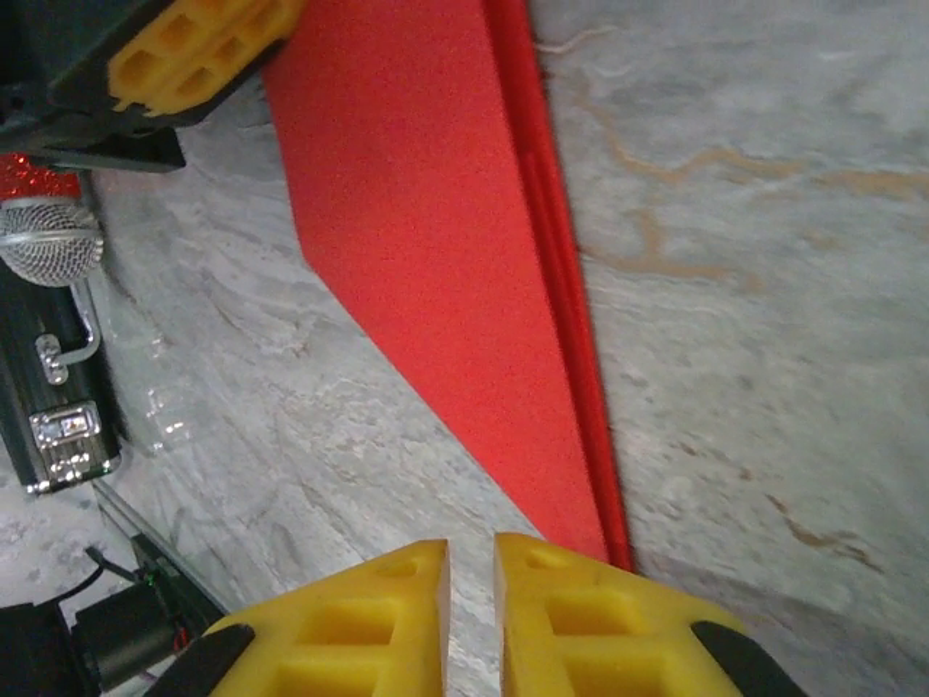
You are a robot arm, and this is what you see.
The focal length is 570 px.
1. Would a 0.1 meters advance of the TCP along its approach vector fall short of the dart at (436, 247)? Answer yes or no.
no
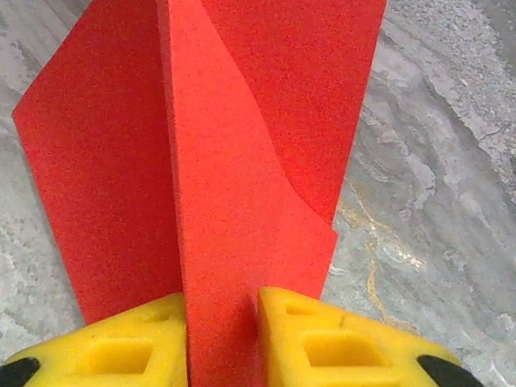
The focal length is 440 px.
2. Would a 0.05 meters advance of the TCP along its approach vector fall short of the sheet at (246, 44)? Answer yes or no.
yes
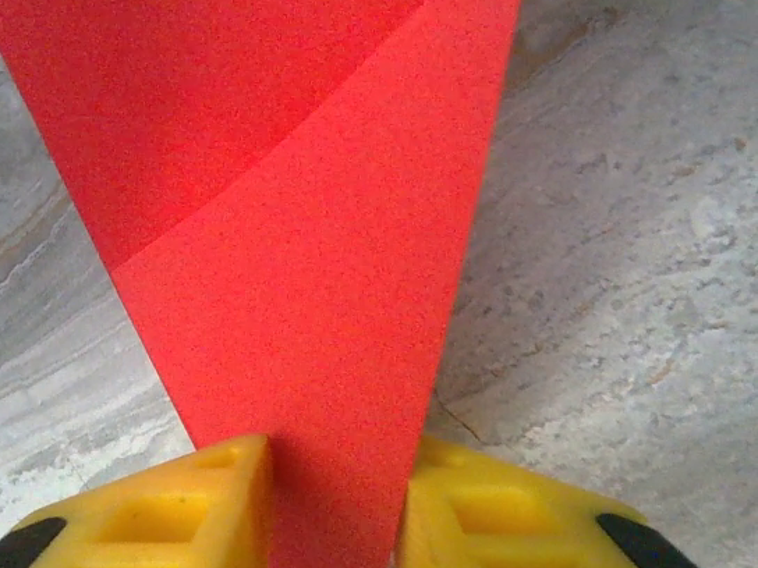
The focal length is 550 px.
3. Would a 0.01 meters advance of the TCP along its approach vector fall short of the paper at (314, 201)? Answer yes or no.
yes
